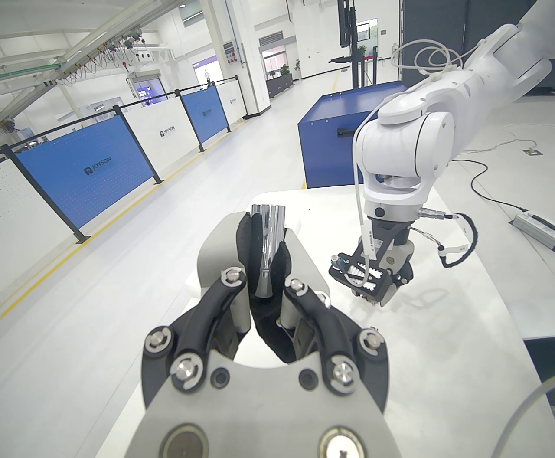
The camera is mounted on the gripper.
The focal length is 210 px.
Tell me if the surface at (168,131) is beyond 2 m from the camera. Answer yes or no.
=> Yes.
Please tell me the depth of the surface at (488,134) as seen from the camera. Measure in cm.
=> 200.1 cm.
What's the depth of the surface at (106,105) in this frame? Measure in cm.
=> 514.9 cm.
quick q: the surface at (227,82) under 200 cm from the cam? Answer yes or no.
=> No.
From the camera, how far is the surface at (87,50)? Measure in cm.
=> 446.1 cm.
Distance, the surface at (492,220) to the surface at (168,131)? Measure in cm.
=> 429.9 cm.
